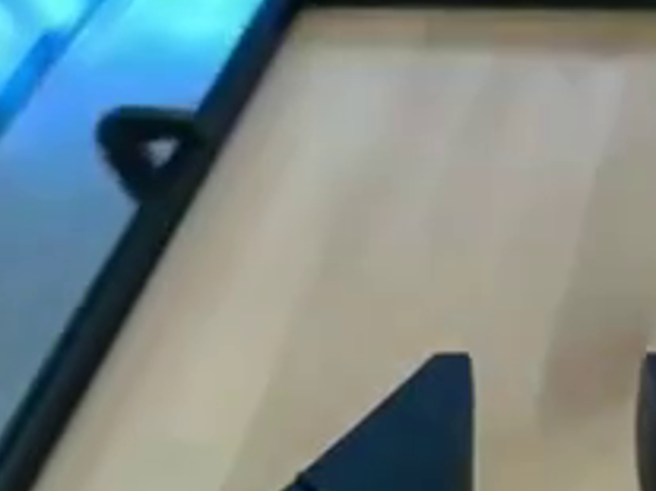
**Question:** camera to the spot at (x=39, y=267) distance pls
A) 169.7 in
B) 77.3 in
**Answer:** B) 77.3 in

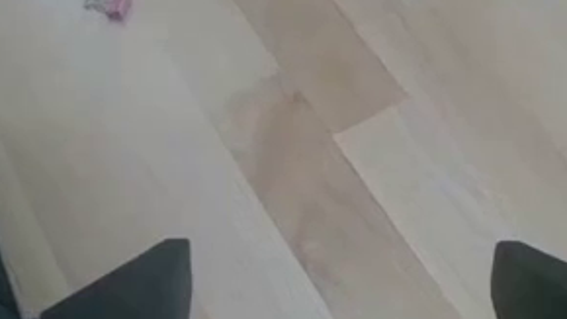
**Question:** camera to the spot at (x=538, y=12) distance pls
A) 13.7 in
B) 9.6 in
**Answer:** A) 13.7 in

